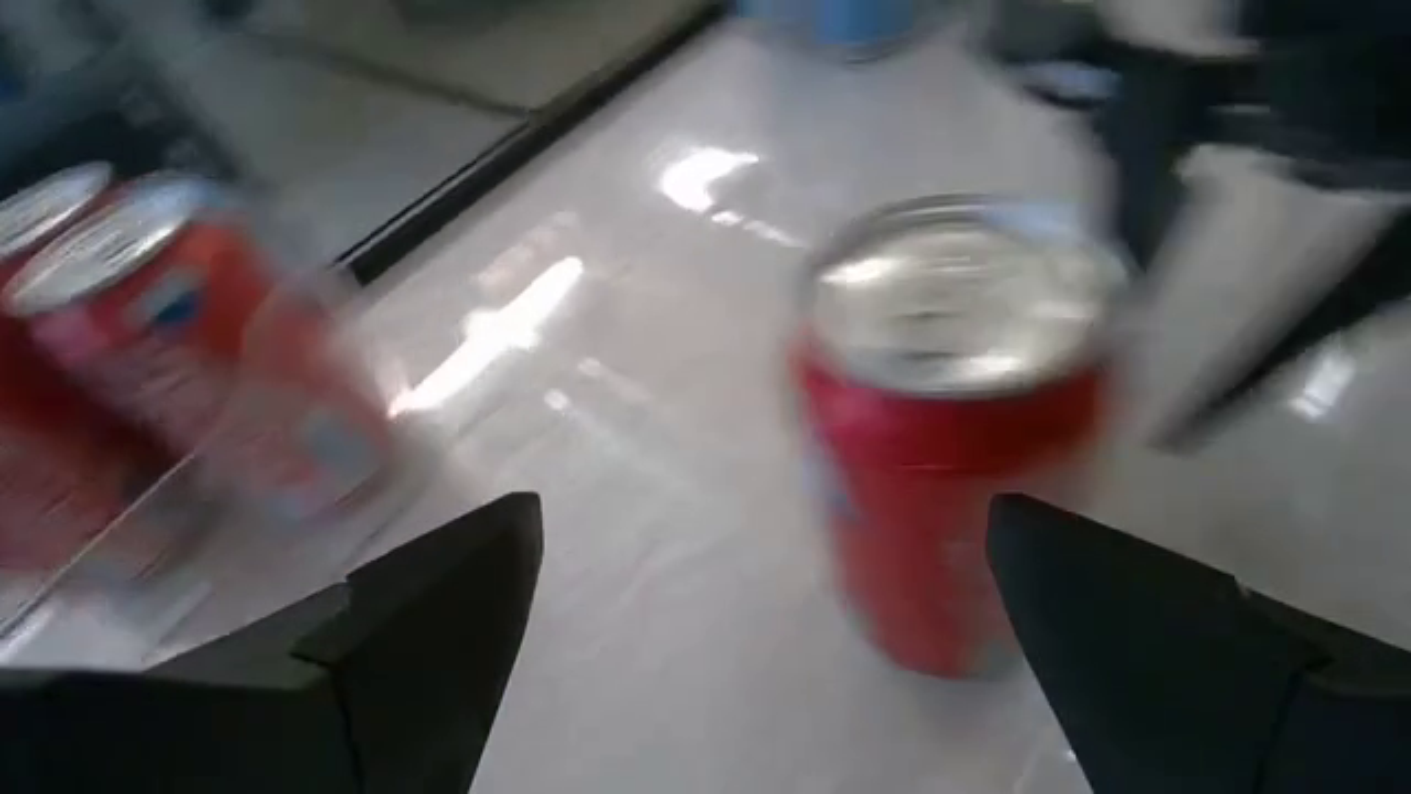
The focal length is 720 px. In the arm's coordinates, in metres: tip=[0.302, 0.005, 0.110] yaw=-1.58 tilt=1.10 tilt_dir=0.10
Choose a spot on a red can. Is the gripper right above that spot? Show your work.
Red can: pixel (80, 464)
Where the gripper would land: (847, 756)
Offset right in the picture: about -0.262 m
Offset up in the picture: about 0.102 m
Picture right, in the arm's axes = (cos(yaw), sin(yaw)) = (cos(-1.58), sin(-1.58)) = (-0.009, -1.000)
Picture up, in the arm's axes = (-sin(yaw), cos(yaw)) = (1.000, -0.009)
Move = offset right * picture right + offset up * picture up = -0.262 * (-0.009, -1.000) + 0.102 * (1.000, -0.009) = (0.104, 0.261) m
Target = tip + move = (0.302, 0.005) + (0.104, 0.261) = (0.406, 0.266) m
Distance to move = sqrt(0.104^2 + 0.261^2) = 0.281 m
Lined up (within 0.02 m)? 0.281 >= 0.02, so no
